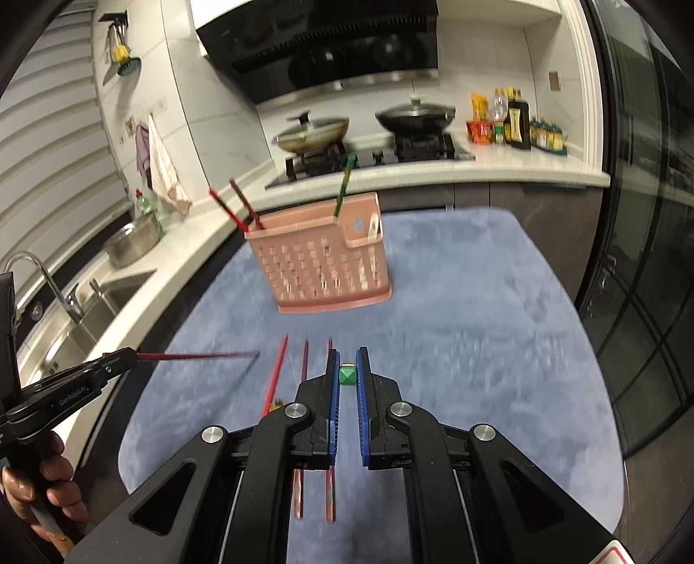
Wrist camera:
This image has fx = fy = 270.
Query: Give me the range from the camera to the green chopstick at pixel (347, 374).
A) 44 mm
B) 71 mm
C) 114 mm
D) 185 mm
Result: C)
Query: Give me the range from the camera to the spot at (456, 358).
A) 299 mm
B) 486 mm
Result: A)
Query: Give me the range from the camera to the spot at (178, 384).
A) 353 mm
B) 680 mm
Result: A)
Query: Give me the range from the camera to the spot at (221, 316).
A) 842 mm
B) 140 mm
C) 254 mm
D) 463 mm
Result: D)
